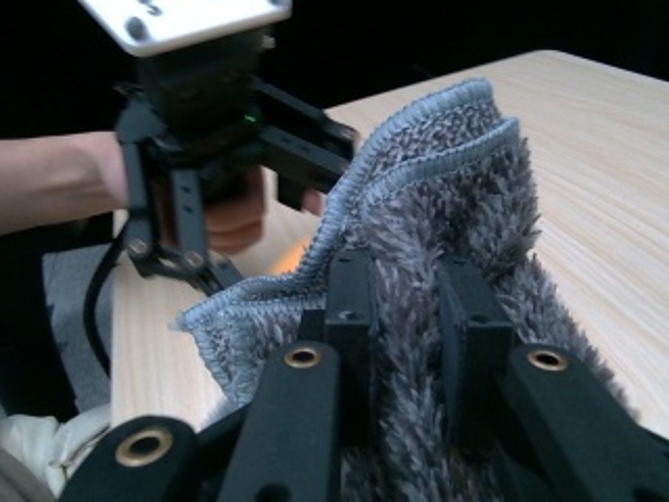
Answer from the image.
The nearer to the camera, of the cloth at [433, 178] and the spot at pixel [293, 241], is the cloth at [433, 178].
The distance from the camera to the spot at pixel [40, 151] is 30 centimeters.
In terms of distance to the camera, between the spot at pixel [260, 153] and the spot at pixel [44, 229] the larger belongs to the spot at pixel [44, 229].
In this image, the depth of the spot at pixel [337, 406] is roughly 6 centimeters.
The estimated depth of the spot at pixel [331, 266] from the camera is 9 centimeters.
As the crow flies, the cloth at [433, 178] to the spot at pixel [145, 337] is 26 centimeters.
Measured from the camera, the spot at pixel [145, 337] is 30 centimeters away.
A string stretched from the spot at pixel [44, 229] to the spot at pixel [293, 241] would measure 20 centimeters.
